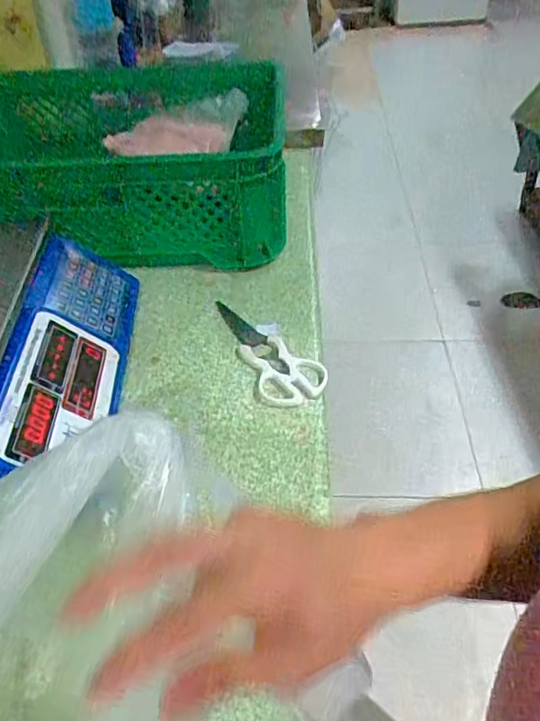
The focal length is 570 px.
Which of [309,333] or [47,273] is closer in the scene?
[47,273]

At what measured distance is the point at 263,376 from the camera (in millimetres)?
615

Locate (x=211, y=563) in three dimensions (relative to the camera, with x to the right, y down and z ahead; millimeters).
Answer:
(-24, 82, 232)

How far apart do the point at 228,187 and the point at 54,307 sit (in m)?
0.25

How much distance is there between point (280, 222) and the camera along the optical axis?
2.496ft

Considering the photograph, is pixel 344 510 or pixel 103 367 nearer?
pixel 344 510

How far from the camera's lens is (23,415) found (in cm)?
48.9

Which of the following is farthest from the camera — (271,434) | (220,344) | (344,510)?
(220,344)

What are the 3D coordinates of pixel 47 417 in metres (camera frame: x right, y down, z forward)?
(-0.197, 0.050, 0.503)

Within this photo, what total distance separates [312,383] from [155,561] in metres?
0.40

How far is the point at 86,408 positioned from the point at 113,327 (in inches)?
5.12

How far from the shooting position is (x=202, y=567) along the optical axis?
23.1 cm

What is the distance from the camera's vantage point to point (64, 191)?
0.75 m

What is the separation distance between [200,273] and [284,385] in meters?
0.23

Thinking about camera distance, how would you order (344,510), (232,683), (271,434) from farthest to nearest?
(271,434)
(344,510)
(232,683)

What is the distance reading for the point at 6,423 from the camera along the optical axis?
1.540 feet

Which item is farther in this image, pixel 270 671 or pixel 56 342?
pixel 56 342

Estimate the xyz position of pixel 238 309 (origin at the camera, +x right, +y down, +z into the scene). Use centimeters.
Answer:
(-4.0, -6.3, 71.2)

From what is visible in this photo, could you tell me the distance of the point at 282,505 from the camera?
20.18 inches

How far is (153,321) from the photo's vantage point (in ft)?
2.26

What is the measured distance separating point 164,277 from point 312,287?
0.645ft

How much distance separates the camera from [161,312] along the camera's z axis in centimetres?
70.1

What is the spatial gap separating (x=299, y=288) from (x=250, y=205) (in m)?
0.12
